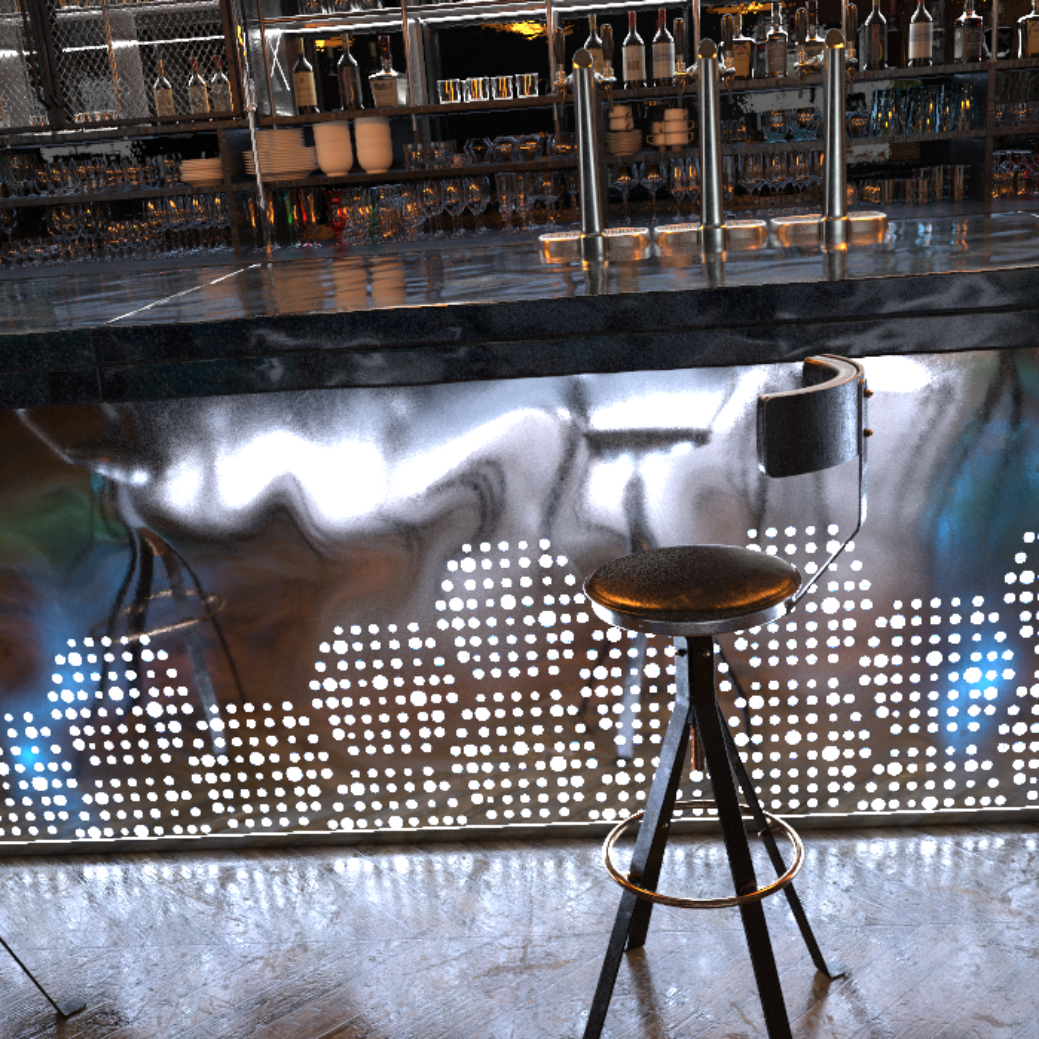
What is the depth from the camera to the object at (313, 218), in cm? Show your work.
Edges: (311, 188), (319, 241)
Physical span across the view ≈ 22.1 cm
Span in the image = √((319 − 311)² + (241 − 188)²) = 54 px
Focal length ≈ 1320 px
Distance from the camera = focal length × physical span / span in the image = 1320 × 22.1 / 54 = 540.2 cm
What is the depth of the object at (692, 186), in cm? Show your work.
Edges: (692, 157), (694, 208)
Physical span across the view ≈ 20.5 cm
Span in the image = √((694 − 692)² + (208 − 157)²) = 51 px
Distance from the camera = focal length × physical span / span in the image = 1320 × 20.5 / 51 = 530.6 cm
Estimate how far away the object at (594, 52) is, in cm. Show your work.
Edges: (588, 18), (604, 80)
Physical span across the view ≈ 25.7 cm
Span in the image = √((604 − 588)² + (80 − 18)²) = 64 px
Distance from the camera = focal length × physical span / span in the image = 1320 × 25.7 / 64 = 530.1 cm
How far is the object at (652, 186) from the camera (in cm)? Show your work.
Edges: (651, 163), (652, 222)
Physical span across the view ≈ 24.6 cm
Span in the image = √((652 − 651)² + (222 − 163)²) = 59 px
Distance from the camera = focal length × physical span / span in the image = 1320 × 24.6 / 59 = 550.4 cm
